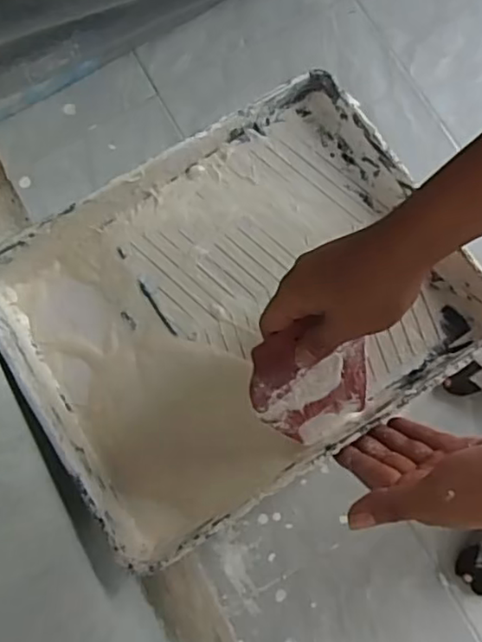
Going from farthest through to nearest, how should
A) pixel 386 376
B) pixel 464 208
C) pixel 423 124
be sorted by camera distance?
pixel 423 124
pixel 386 376
pixel 464 208

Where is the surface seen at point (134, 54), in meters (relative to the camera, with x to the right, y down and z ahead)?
(-0.182, -0.456, 1.030)

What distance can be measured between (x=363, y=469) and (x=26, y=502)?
9.17 inches

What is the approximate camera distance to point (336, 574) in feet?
3.007

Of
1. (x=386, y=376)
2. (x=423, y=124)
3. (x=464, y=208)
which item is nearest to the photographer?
(x=464, y=208)

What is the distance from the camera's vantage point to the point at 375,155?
52.4 centimetres

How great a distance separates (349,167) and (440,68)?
25.53 inches

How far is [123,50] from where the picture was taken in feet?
3.331

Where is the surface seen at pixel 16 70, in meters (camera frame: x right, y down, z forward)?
(-0.331, -0.370, 0.884)

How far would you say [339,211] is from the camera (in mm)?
526

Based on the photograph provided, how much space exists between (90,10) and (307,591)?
2.872ft

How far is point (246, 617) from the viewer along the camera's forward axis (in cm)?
90.5

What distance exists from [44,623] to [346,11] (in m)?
1.041

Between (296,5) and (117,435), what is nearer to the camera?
(117,435)

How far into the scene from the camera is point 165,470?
513 mm

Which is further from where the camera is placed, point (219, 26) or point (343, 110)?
point (219, 26)

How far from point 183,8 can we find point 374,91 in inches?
13.67

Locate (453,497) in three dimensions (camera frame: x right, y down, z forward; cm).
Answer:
(12.3, 10.2, 36.6)

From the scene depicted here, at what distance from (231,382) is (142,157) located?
0.639 m

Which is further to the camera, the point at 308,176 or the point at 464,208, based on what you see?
the point at 308,176

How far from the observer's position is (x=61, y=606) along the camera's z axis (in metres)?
0.355

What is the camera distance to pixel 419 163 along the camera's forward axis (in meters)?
1.011

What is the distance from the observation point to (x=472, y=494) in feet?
1.191
